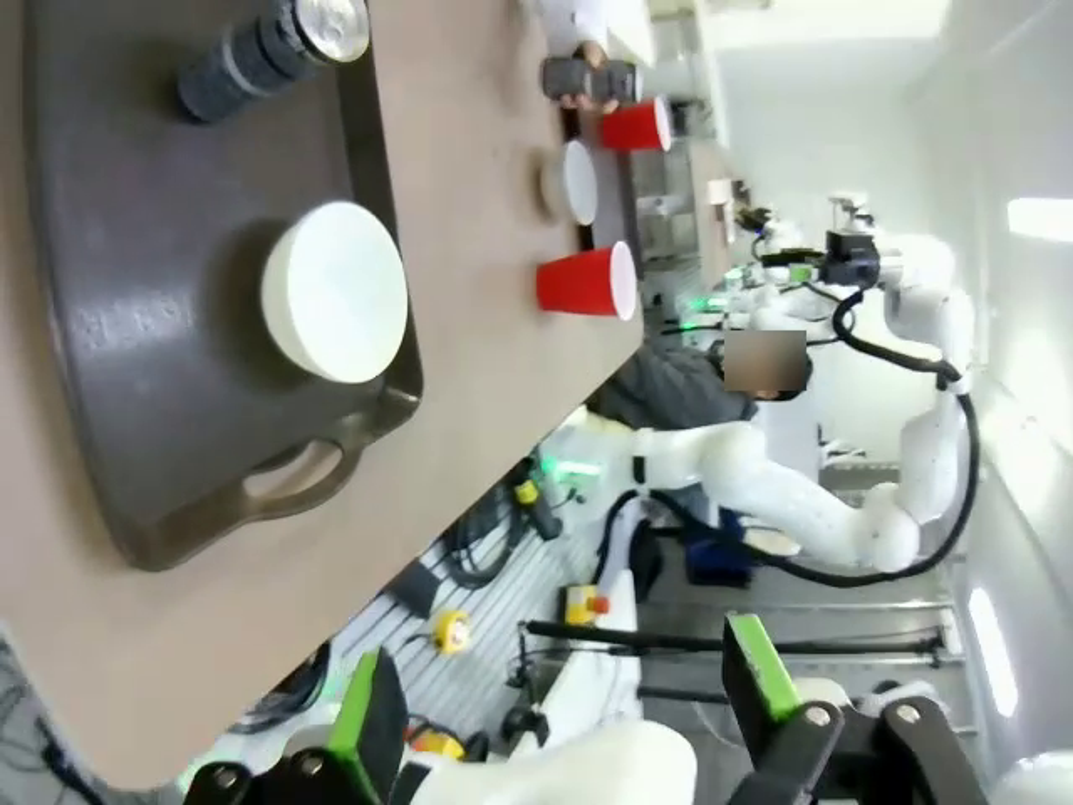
Prompt: Given a maximum jaw aperture of 0.048 m, is the red cup near 590,284 narrow enough to be grasped between the jaws?
Response: no

Prompt: Which way should someone move the bowl near 332,284 so it appears centred left-to-right in the photo, with the camera unchanged?
Response: right

Prompt: Pretend the robot grabs the bowl near 332,284 and brings it to the tray near 161,210. Does the gripper carry it left or right in the frame?
Response: left

Prompt: Given the bowl near 332,284, is the red cup near 590,284 left or right of it in the image?
Response: right

Prompt: The bowl near 332,284 is where the red cup near 590,284 needs to go. Does it have to move closer to the camera or farther from the camera?
Response: closer

Prompt: The red cup near 590,284 is fixed. To meet it, should the tray near 161,210 go farther from the camera or closer to the camera? Reply with one of those two words.
Response: farther

